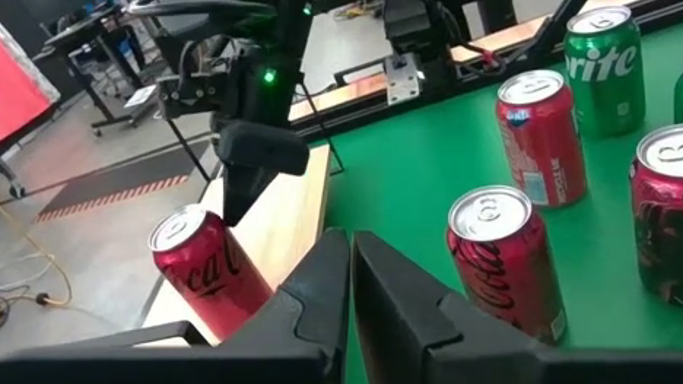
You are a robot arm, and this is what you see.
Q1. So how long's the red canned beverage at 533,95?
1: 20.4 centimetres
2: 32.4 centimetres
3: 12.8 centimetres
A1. 3: 12.8 centimetres

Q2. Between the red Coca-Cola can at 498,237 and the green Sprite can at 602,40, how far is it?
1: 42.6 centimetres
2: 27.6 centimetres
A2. 2: 27.6 centimetres

